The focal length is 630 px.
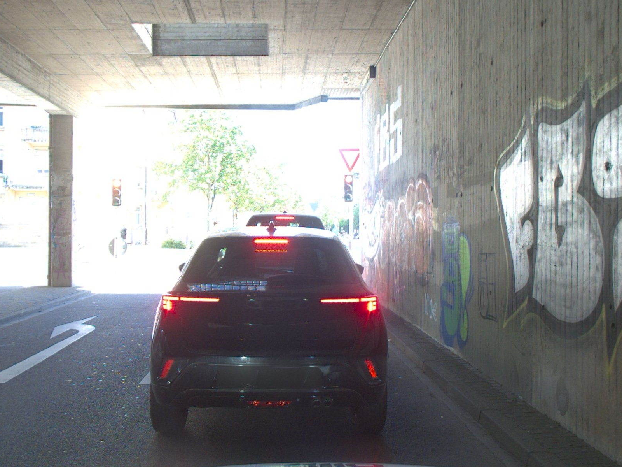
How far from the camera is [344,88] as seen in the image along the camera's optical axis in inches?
620

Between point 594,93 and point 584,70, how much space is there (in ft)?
0.84

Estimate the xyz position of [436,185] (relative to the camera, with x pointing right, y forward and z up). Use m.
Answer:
(1.73, 8.68, 0.62)

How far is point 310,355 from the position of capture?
13.8 ft

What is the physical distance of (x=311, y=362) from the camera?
4.28m

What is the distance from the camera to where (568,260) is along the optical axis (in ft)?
15.7

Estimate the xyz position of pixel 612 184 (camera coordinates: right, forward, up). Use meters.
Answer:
(1.98, 4.15, 0.31)

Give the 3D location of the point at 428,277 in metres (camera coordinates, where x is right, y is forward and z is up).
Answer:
(1.70, 9.10, -0.61)

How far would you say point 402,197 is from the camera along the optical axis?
10899 millimetres

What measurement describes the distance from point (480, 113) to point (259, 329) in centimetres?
383

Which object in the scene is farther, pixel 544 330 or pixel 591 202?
pixel 544 330

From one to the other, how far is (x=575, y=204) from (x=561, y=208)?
0.21m

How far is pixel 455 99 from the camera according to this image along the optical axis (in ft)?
25.2

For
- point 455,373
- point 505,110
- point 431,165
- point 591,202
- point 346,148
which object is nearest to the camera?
point 591,202

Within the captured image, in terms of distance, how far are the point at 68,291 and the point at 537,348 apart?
11658 millimetres

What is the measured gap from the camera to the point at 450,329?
26.2 ft

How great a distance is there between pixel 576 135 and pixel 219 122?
5123 cm

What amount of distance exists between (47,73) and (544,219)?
1161 centimetres

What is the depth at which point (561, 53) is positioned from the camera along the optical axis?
4896mm

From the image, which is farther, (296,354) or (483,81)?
(483,81)

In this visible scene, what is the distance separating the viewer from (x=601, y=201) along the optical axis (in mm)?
4330

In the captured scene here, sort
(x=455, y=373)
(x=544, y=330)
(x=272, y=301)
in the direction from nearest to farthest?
(x=272, y=301)
(x=544, y=330)
(x=455, y=373)

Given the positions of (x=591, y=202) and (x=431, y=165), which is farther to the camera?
(x=431, y=165)
